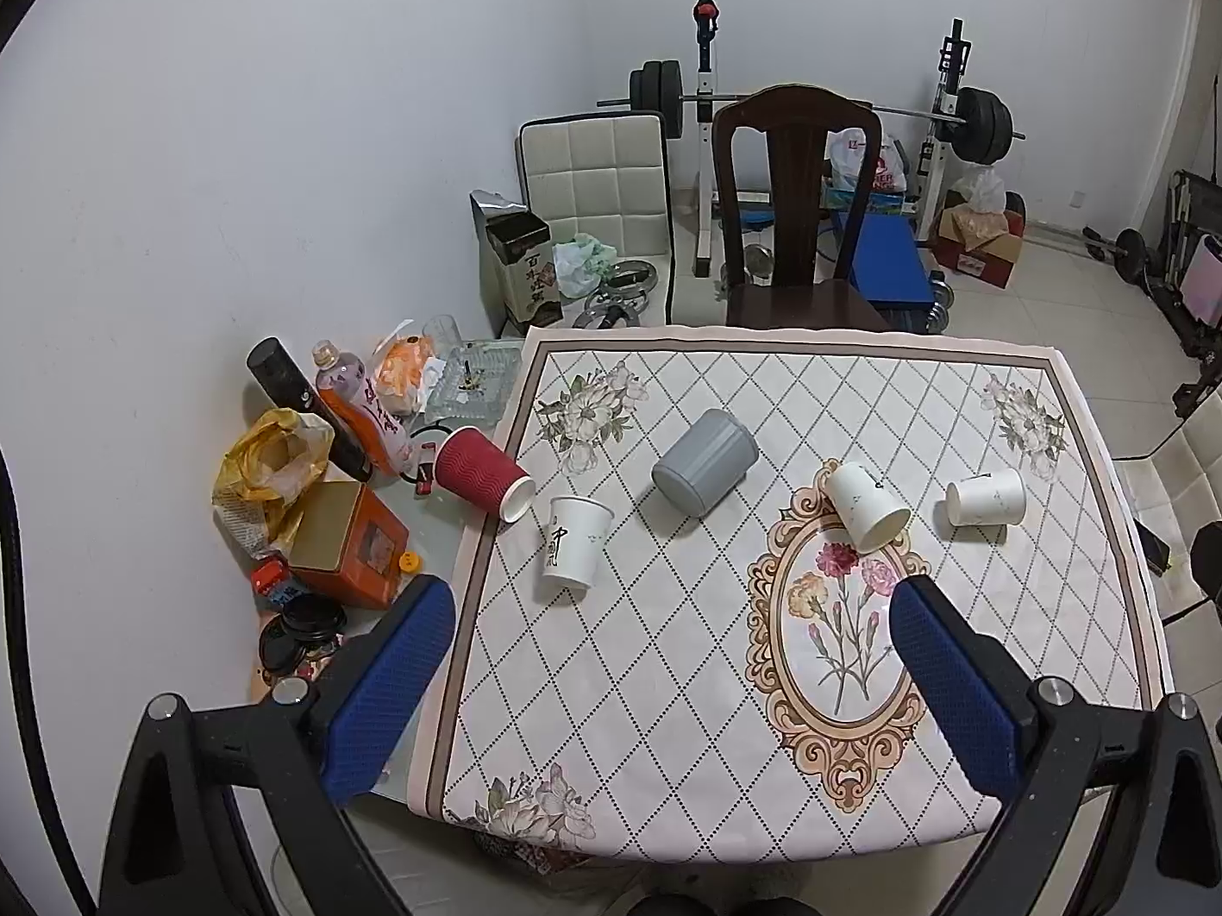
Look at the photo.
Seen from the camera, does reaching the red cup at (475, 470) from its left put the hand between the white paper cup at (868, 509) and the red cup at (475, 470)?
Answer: no
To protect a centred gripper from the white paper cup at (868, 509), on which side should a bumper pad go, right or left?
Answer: right
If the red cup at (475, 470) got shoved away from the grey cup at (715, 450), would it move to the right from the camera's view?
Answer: no
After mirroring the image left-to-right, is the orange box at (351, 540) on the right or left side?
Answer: right
